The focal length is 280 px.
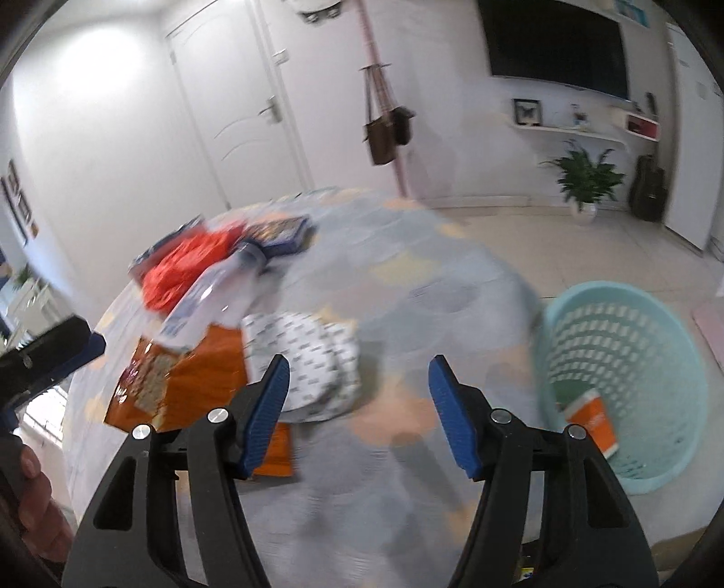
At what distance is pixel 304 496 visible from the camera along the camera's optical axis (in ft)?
0.415

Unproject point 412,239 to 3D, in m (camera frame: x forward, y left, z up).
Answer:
(0.279, -0.052, 0.056)

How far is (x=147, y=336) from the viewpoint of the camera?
252 millimetres

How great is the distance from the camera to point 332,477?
0.133 m

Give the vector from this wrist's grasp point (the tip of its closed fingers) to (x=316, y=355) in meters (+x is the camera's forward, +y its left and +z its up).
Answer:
(0.049, 0.030, -0.004)

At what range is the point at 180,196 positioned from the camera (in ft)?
5.314

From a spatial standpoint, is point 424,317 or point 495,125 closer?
point 424,317

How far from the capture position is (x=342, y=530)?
4.29 inches

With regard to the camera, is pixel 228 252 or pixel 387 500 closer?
pixel 387 500

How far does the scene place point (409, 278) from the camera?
0.785 feet

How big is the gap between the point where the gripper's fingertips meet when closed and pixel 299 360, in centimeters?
6.5

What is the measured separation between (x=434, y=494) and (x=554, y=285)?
4.281 feet

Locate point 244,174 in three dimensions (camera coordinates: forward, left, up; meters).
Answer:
(1.879, 0.906, 0.924)

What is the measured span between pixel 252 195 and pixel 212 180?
38.9cm

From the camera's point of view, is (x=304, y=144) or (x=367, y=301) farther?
(x=304, y=144)

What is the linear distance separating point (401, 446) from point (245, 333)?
0.127 meters

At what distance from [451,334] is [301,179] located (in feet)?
6.334

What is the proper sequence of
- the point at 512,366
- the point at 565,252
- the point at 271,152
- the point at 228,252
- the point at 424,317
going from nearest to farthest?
the point at 512,366, the point at 424,317, the point at 228,252, the point at 565,252, the point at 271,152

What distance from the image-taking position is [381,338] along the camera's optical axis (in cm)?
20.0

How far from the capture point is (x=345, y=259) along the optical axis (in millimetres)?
278

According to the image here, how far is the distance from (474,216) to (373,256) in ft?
5.234

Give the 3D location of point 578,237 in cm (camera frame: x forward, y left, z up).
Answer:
(126.5, -129.6, 33.8)

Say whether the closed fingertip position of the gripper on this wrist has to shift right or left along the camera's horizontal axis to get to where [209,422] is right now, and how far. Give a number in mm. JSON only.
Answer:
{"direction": "left", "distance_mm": 46}

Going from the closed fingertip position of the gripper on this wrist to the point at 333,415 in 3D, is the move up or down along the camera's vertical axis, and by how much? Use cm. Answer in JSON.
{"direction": "down", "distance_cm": 4.0}

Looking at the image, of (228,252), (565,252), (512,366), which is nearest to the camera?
(512,366)

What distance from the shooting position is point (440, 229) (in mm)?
283

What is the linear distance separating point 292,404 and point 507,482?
139 millimetres
